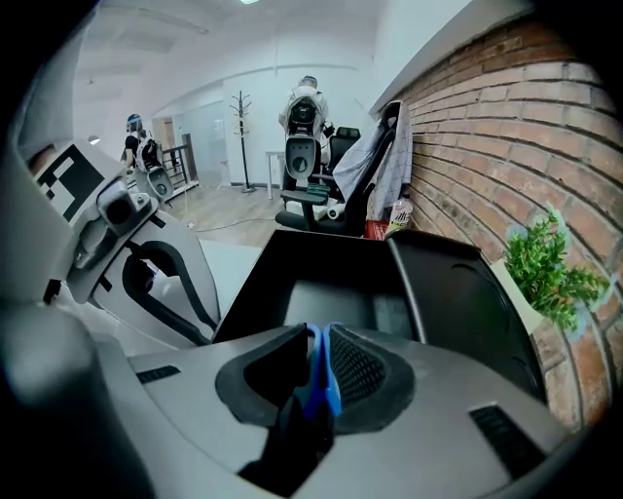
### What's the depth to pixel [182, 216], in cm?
166.8 cm

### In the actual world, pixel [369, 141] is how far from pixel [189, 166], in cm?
363.8 cm

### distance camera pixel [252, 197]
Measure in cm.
216.2 cm

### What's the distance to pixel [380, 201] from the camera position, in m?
0.750 m

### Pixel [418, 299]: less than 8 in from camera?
yes

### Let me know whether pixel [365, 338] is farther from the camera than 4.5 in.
no

